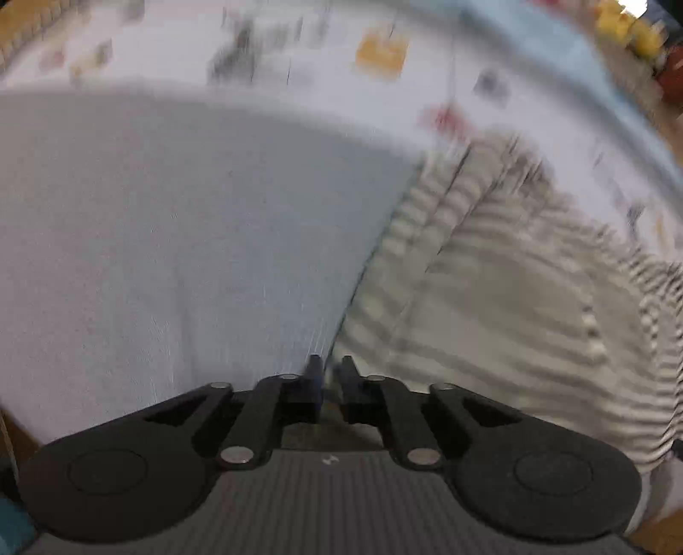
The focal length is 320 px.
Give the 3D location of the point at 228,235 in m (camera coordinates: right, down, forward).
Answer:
(-0.074, -0.036, 0.213)

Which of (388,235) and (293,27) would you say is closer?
(388,235)

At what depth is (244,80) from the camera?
10.43 inches

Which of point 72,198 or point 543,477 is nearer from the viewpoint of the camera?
point 543,477

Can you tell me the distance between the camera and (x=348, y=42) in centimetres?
31.6

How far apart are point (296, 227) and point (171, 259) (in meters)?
0.092

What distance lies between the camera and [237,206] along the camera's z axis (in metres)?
0.221

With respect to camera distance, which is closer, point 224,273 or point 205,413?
point 205,413

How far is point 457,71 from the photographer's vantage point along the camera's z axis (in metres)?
0.341

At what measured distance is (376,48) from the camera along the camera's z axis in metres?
0.322

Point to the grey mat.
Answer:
(170, 235)

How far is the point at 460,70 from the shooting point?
1.129 ft

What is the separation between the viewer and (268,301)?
8.03 inches

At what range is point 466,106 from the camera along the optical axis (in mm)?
314

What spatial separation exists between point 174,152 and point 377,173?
17.4 cm

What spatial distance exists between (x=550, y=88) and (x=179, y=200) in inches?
25.75

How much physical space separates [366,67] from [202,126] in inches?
7.91

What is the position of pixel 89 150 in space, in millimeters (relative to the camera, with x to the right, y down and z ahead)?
(-231, -129, 213)
